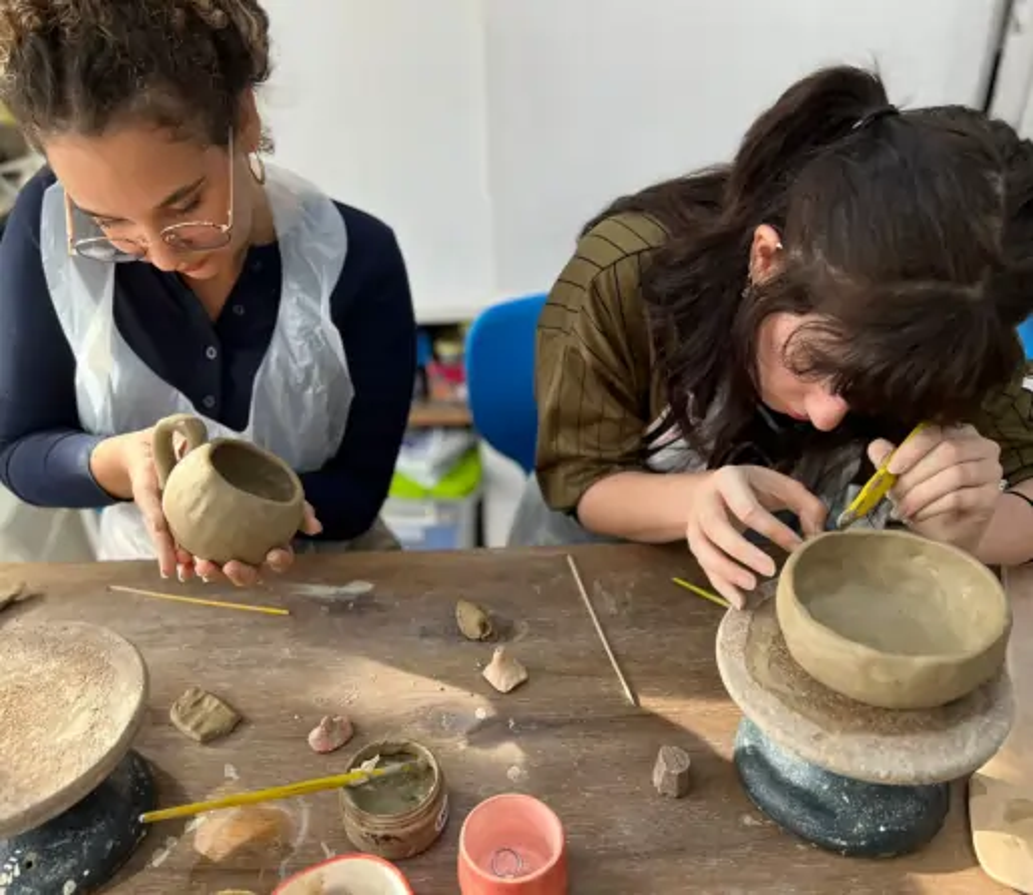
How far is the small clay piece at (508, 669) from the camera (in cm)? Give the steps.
Edge pixels: (493, 650), (525, 682)
Real span across the line of sight ≈ 5.2 cm
Apparent span = √((525 - 493)² + (682 - 650)²) = 45 px
Focal length ≈ 980 px
Depth = focal length × real span / apparent span = 980 × 5.2 / 45 = 113.2 cm
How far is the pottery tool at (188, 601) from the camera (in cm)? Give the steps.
Edge pixels: (109, 588), (289, 612)
Real span across the line of sight ≈ 22.8 cm
Apparent span = √((289 - 109)² + (612 - 588)²) = 182 px
Depth = focal length × real span / apparent span = 980 × 22.8 / 182 = 122.8 cm
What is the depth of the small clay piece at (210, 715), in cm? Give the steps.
Edge pixels: (184, 691), (227, 735)
Real span across the line of sight ≈ 6.8 cm
Apparent span = √((227 - 184)² + (735 - 691)²) = 62 px
Depth = focal length × real span / apparent span = 980 × 6.8 / 62 = 107.5 cm
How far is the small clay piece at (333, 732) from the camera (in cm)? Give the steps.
Edge pixels: (308, 734), (354, 734)
Real span across the line of sight ≈ 5.0 cm
Apparent span = 354 - 308 = 46 px
Depth = focal length × real span / apparent span = 980 × 5.0 / 46 = 106.5 cm
